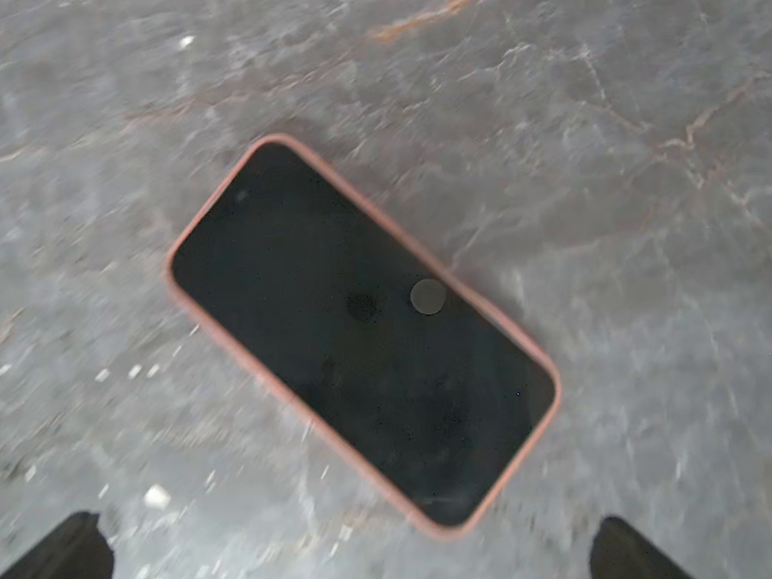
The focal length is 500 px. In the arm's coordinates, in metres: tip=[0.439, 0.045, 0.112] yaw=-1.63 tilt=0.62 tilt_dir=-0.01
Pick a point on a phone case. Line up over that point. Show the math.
Phone case: at (445, 532)
Where the gripper would land: (364, 442)
Error right in the image ≈ 0.030 m
Error up in the image ≈ -0.030 m
Image right, in the arm's axes = (cos(yaw), sin(yaw)) = (cos(-1.63), sin(-1.63)) = (-0.059, -0.998)
Image up, in the arm's axes = (-sin(yaw), cos(yaw)) = (0.998, -0.059)
Move = error right · image right + error up · image up = 0.030 · (-0.059, -0.998) + (-0.030) · (0.998, -0.059) = (-0.032, -0.028) m
New position = tip + move = (0.439, 0.045) + (-0.032, -0.028) = (0.407, 0.017) m
Distance to move = √((-0.032)² + (-0.028)²) = 0.043 m
Lined up already (within 0.02 m)? 0.043 ≥ 0.02, so no
